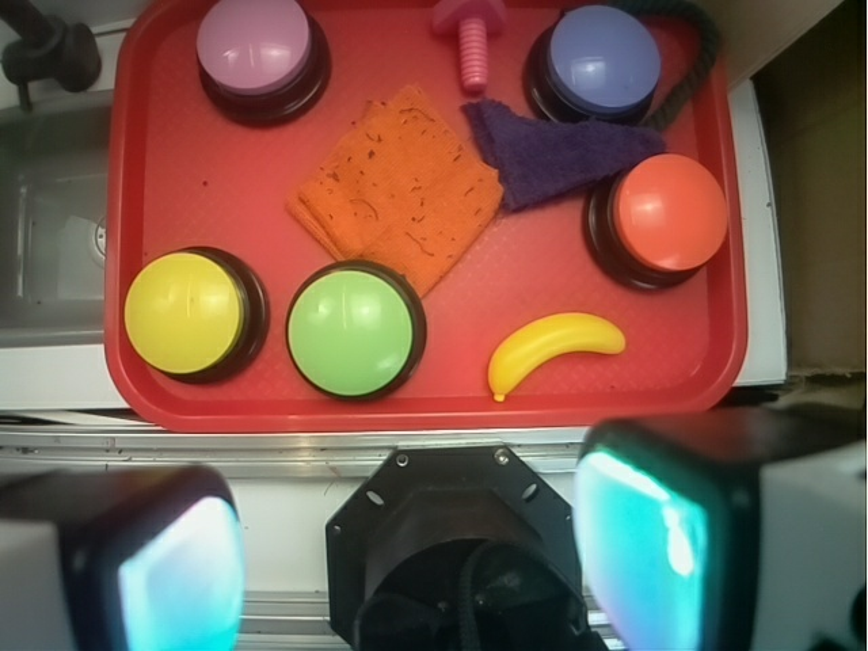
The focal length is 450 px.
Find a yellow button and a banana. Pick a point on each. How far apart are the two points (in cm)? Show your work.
Yellow button: at (182, 311), depth: about 25.2 cm
Banana: at (547, 338), depth: about 26.5 cm
Difference in the image plane: about 21.2 cm
Depth difference = 26.5 - 25.2 = 1.3 cm
Straight-line distance = sqrt(difference in the image plane^2 + depth difference^2) = sqrt(21.2^2 + 1.3^2) = 21.2 cm
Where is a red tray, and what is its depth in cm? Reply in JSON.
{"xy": [200, 179], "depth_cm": 28.8}
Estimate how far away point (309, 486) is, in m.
0.28
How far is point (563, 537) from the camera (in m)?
0.26
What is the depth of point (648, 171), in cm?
25.7
